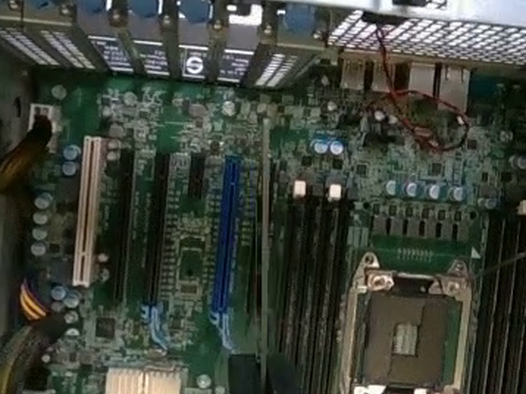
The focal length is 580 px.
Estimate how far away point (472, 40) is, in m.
0.234
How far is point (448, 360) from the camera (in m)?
0.357
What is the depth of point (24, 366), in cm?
26.9
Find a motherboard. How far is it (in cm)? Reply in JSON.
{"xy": [216, 222], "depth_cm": 34.7}
